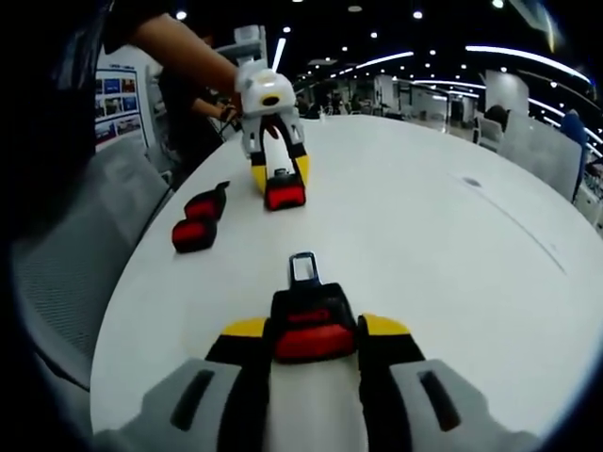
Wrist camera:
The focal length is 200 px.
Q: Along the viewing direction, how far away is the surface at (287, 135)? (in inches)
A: Approx. 10.8 in.
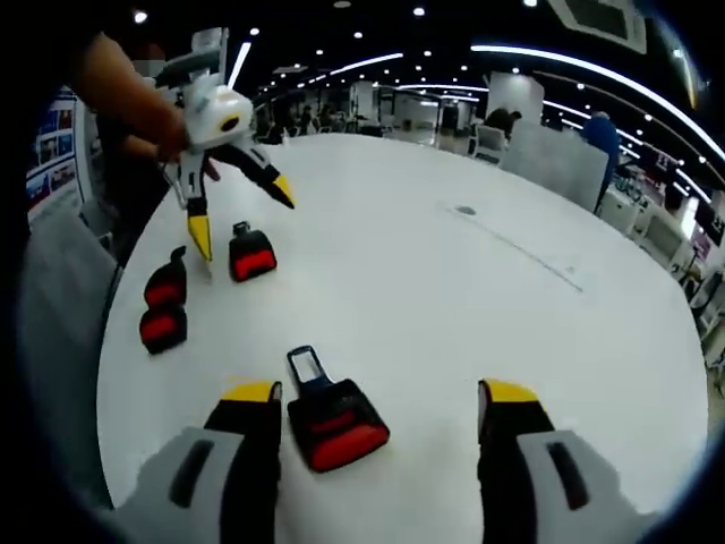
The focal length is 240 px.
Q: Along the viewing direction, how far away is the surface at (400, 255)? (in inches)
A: Approx. 11.0 in.
